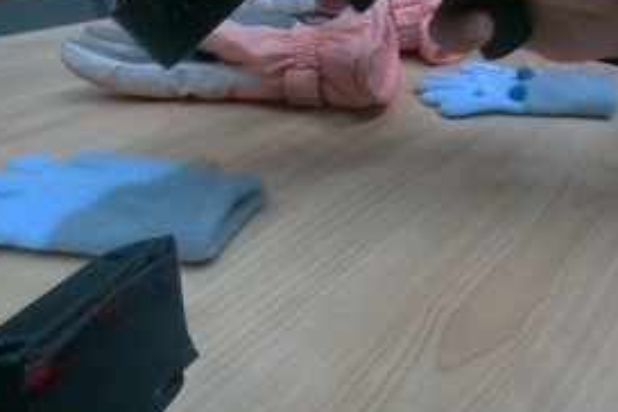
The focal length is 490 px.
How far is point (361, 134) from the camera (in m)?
0.29
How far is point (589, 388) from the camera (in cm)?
15.6
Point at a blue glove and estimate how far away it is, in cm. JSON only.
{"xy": [492, 87], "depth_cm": 33.6}
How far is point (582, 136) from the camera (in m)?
0.31
